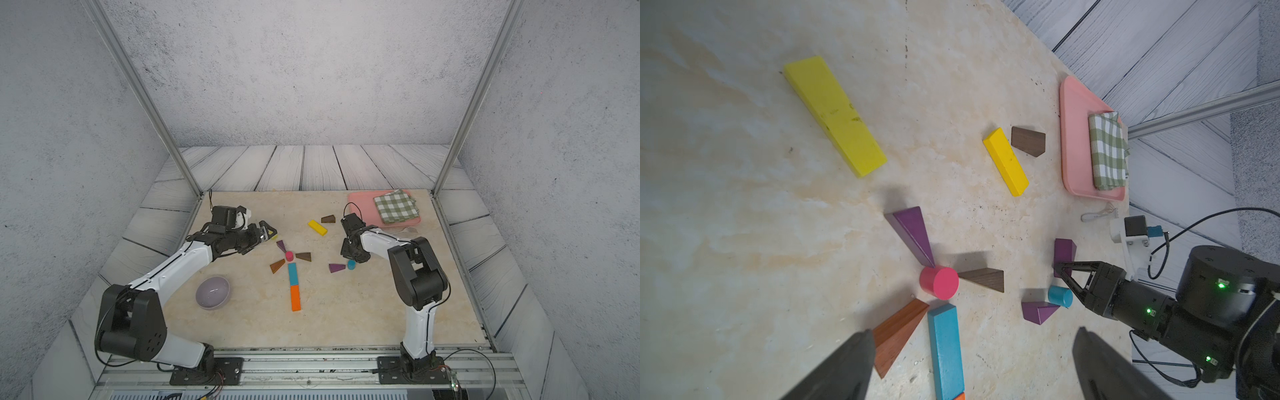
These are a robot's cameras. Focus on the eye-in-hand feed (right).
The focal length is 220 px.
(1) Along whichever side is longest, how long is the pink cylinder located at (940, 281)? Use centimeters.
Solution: Probably 4.0 cm.
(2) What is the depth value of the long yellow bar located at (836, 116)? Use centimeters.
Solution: Somewhere near 18.2 cm.
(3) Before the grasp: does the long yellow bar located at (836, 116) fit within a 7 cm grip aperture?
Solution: yep
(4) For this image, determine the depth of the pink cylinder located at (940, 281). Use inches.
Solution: Looks like 8.6 in.
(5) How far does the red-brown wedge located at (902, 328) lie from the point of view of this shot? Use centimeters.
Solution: 19.4 cm or so.
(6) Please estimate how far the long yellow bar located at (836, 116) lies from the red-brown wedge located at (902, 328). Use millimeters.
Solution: Looks like 176 mm.
